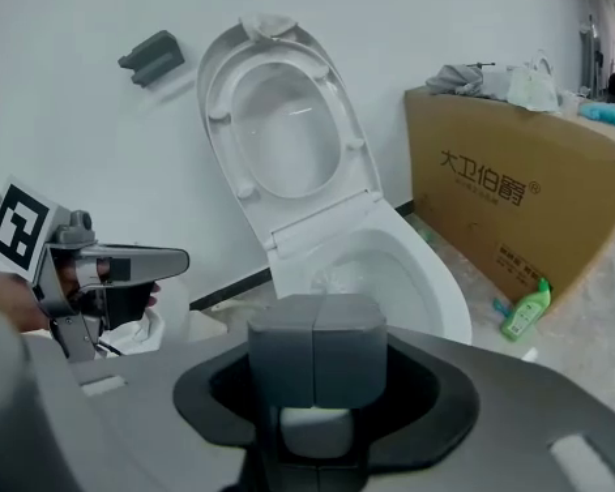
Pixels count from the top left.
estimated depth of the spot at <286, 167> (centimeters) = 51
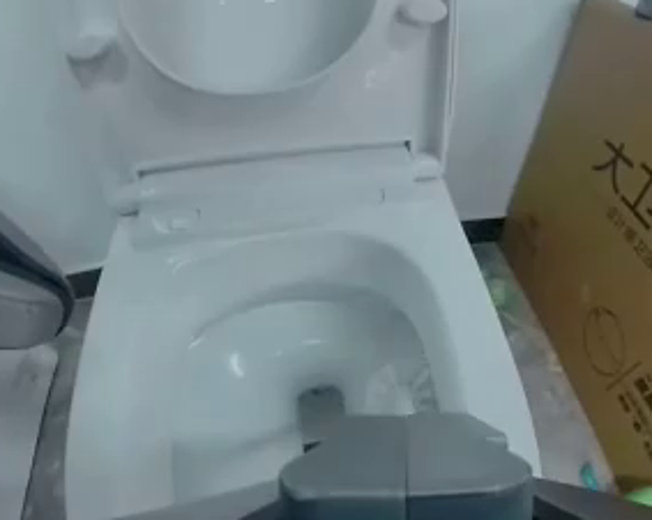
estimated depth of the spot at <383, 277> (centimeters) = 37
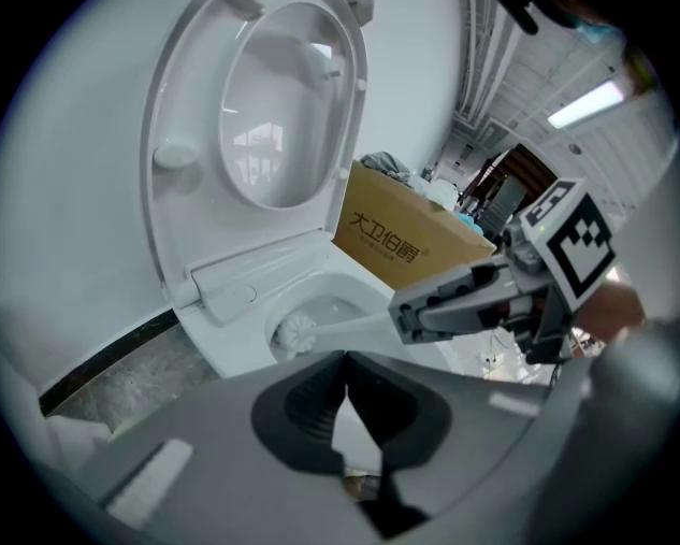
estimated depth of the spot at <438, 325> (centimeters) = 14
